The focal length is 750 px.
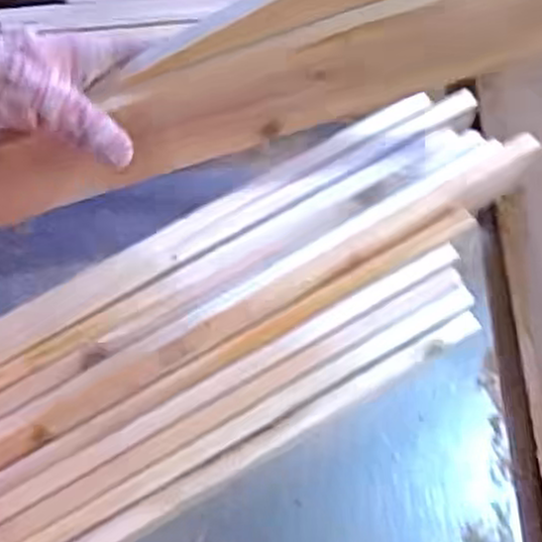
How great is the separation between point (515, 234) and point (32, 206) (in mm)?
407

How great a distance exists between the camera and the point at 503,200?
66.5 centimetres

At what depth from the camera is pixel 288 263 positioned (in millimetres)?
585

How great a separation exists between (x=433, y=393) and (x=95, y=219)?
1.122ft

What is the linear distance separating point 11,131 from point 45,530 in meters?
0.268

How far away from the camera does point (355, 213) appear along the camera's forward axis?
59.9 centimetres

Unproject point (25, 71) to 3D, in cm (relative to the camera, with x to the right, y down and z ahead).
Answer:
(-15.1, -12.3, 46.0)

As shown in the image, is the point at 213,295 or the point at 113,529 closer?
the point at 113,529

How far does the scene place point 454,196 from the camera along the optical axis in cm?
60.3

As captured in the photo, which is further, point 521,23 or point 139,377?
point 139,377

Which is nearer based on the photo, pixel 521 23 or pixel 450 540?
pixel 521 23

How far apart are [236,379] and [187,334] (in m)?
0.051

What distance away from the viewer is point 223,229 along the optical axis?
0.597 meters

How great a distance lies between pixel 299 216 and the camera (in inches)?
23.67

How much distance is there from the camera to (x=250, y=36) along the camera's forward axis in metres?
0.466

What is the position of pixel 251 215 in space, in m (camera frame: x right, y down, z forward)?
(-0.016, -0.045, 0.603)

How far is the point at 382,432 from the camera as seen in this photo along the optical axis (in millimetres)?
626

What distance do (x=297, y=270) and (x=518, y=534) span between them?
0.877ft

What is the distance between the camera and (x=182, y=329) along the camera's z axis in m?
0.564

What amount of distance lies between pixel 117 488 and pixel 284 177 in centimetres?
27.5

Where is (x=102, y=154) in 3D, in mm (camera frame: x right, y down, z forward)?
(-108, -75, 480)
